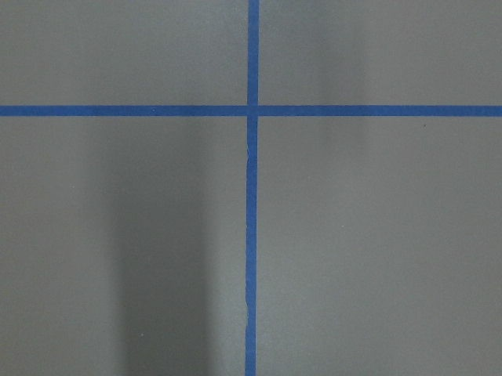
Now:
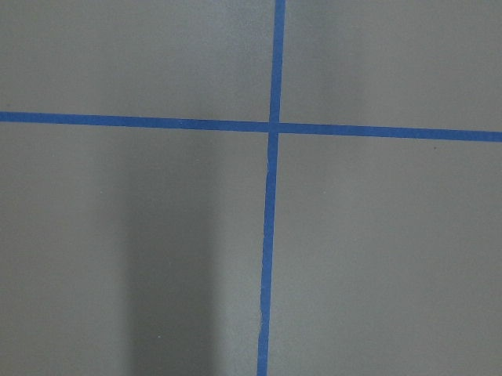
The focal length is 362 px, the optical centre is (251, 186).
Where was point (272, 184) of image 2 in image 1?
[253, 171]
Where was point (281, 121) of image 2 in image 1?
[260, 103]
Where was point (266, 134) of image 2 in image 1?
[244, 118]
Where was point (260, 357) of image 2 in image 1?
[248, 351]
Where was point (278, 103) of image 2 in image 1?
[256, 84]
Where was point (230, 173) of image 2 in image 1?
[209, 161]
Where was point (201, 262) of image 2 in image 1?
[182, 255]
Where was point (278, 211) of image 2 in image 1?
[260, 200]
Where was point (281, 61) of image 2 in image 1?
[258, 39]
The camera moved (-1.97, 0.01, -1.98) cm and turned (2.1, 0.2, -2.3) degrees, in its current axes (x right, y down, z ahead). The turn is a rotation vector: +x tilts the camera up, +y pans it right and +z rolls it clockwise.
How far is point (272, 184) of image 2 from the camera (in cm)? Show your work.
Match in image 1: (253, 171)
Lens distortion: small
Without the rotation = (253, 171) rotated by (-2.1, -0.2, 2.3) degrees = (252, 184)
Disparity in x = 252 - 272 = -20 px
Pixels from centre = 252 - 251 = 1 px
Depth = (focal length * move right - pixels from centre * move ahead) / disparity = (362 * (-1.97) - 1 * (-1.98)) / (-20) = (-713.14 - (-1.98)) / (-20) = -711.16 / (-20) = 35.6 cm
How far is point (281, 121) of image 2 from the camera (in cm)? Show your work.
Match in image 1: (260, 103)
Lens distortion: small
Without the rotation = (260, 103) rotated by (-2.1, -0.2, 2.3) degrees = (262, 117)
Disparity in x = 262 - 281 = -19 px
Pixels from centre = 262 - 251 = 11 px
Depth = (focal length * move right - pixels from centre * move ahead) / disparity = (362 * (-1.97) - 11 * (-1.98)) / (-19) = (-713.14 - (-21.78)) / (-19) = -691.36 / (-19) = 36.4 cm
